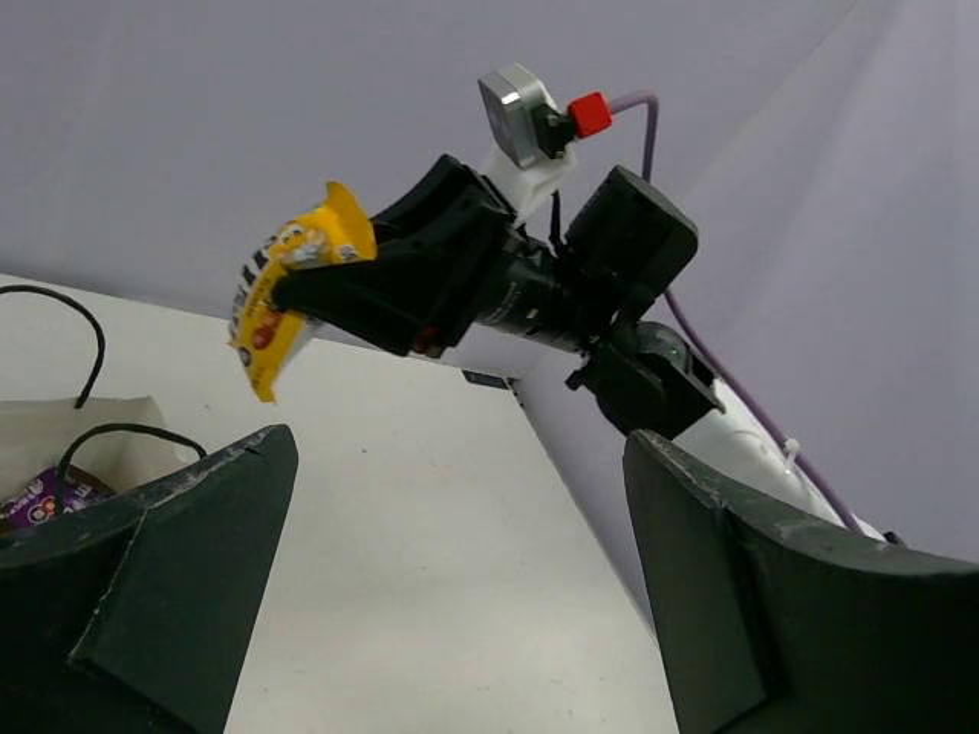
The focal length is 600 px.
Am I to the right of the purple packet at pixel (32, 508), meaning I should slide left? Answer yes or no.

yes

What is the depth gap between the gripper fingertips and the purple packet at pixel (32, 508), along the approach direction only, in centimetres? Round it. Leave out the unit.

9

